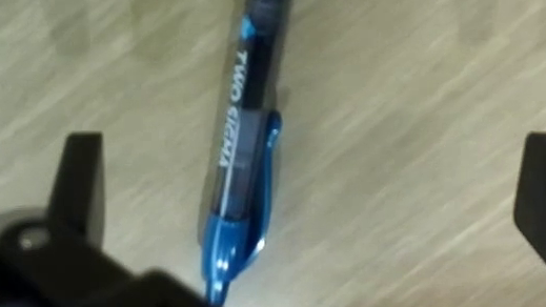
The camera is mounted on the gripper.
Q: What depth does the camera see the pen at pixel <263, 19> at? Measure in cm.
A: approx. 15.8 cm
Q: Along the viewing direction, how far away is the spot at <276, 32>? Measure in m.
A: approx. 0.160 m
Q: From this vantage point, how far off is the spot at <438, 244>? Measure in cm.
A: approx. 20.9 cm
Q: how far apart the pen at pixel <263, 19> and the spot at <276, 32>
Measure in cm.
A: approx. 0.4 cm
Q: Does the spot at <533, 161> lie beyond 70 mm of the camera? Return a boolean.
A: true
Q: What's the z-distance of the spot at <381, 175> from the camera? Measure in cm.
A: approx. 19.6 cm
